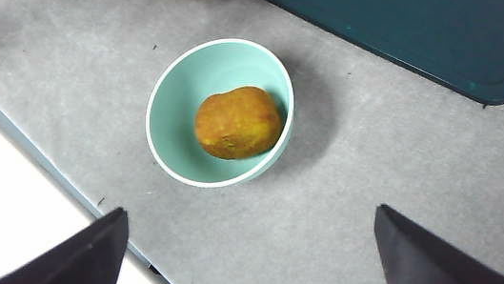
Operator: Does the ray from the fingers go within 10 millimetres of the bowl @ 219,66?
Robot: No.
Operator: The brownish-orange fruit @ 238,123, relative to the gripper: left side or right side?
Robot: left
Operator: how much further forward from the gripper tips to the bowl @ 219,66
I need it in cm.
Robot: 24.7
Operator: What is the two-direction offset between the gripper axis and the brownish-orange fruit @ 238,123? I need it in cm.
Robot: 1.0 to the left, 4.8 down
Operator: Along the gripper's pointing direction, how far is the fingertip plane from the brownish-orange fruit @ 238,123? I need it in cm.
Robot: 19.3
